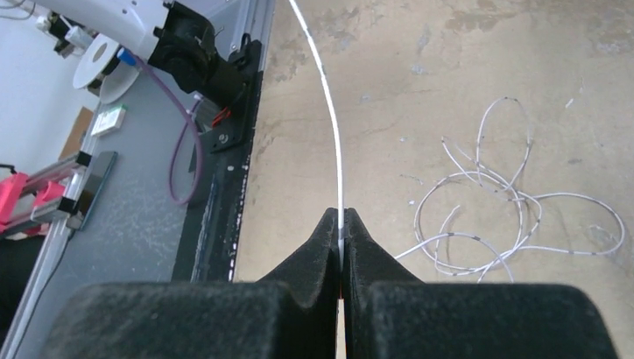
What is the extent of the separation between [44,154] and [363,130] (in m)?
2.793

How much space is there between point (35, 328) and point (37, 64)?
2.550 m

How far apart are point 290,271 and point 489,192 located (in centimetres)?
27.0

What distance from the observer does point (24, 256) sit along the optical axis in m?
0.942

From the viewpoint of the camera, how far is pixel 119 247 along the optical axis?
635mm

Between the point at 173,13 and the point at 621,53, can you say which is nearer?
the point at 621,53

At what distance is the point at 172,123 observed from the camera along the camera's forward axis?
700 millimetres

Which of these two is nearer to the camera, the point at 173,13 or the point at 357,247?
the point at 357,247

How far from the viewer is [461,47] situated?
0.385 meters

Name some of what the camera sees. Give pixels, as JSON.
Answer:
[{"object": "cable", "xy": [334, 124]}]

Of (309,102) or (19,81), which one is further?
(19,81)

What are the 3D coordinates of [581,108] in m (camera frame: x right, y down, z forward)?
(0.213, -0.058, 0.289)

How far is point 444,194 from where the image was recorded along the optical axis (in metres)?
0.334

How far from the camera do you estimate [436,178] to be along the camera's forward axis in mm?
346

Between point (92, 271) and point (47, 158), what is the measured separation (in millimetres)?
2364

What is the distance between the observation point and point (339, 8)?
1.789 feet

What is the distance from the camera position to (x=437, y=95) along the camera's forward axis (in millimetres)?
381

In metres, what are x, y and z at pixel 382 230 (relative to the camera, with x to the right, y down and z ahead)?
(0.063, 0.049, 0.359)
